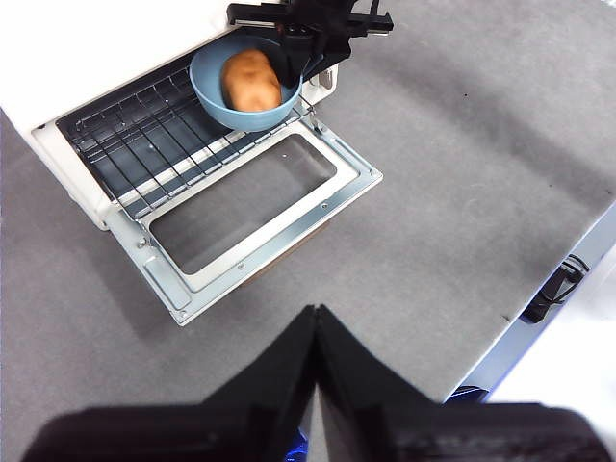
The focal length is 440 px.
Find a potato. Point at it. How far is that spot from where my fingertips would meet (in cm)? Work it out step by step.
Where the fingertips would meet: at (318, 336), depth ≈ 12.3 cm
Potato: at (253, 80), depth ≈ 46.7 cm
Ahead = object depth - fingertip depth = 46.7 - 12.3 = 34.4 cm
Right of the fingertips ≈ -6.7 cm
Down from the fingertips ≈ -19.1 cm
Total distance = √(ahead² + right² + down²) = √(34.4² + (-6.7)² + (-19.1)²) = 39.9 cm
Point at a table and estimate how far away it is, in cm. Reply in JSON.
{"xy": [432, 193], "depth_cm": 57.9}
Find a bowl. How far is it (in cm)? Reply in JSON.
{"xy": [217, 91], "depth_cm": 49.4}
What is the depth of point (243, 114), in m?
0.467
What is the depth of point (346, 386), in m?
0.084
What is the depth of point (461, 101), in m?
0.659
